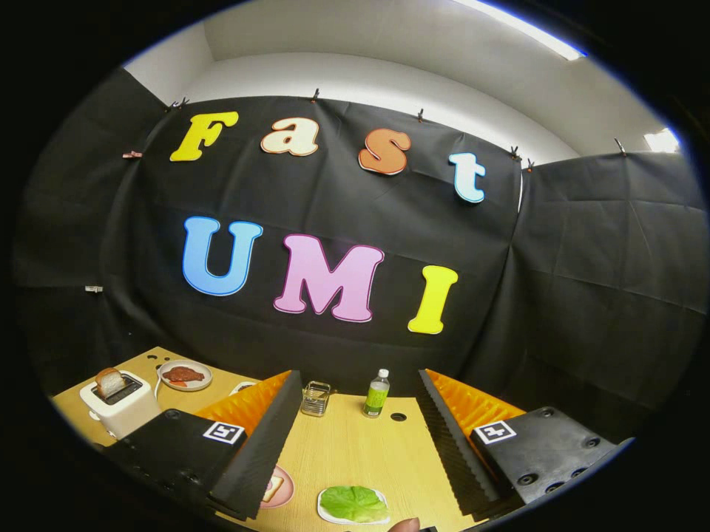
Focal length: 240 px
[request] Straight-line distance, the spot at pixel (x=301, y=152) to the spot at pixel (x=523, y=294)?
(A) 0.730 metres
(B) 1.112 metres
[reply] (B) 1.112 metres
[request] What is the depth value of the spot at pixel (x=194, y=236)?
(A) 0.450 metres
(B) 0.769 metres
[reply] (B) 0.769 metres
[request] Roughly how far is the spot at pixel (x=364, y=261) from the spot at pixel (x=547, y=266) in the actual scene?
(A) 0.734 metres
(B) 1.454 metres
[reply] (A) 0.734 metres
